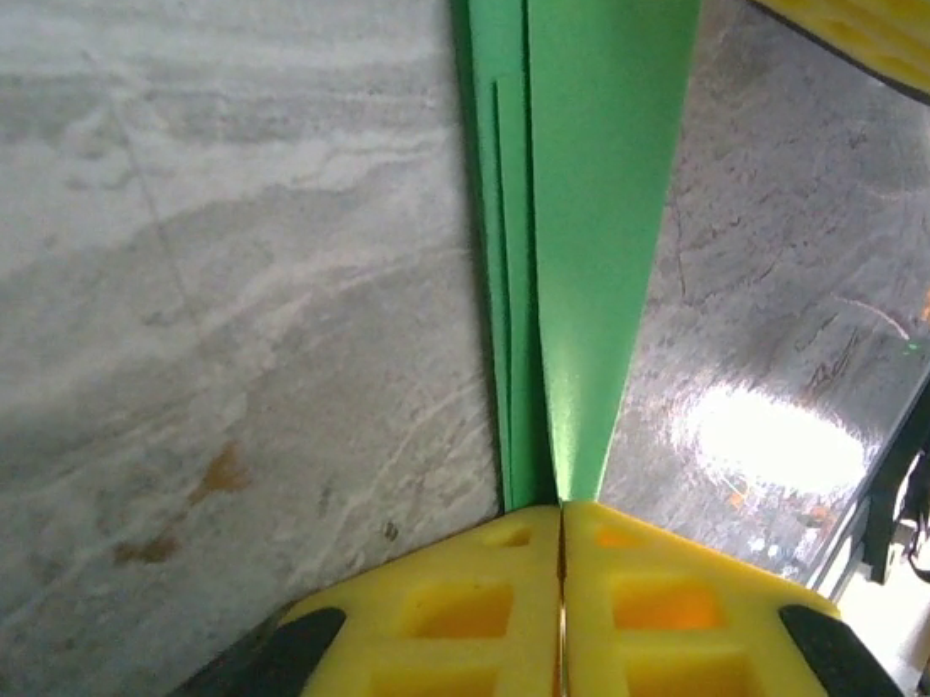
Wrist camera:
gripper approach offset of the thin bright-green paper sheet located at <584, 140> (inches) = 0.4
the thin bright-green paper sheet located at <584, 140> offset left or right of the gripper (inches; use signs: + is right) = 0.1
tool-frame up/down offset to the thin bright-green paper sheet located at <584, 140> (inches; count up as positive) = 2.1
